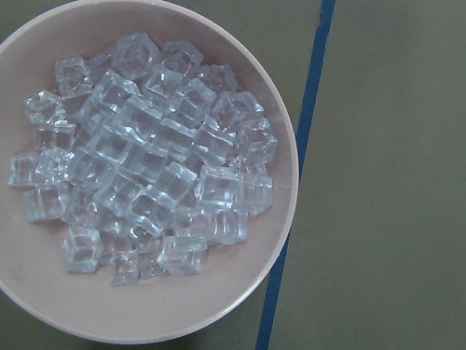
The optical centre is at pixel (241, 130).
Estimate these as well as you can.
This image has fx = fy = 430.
(1) Give the position of the ice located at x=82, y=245 in the camera frame (x right, y down, z forward), in inches.
Solution: (-4.3, 3.2, 11.7)
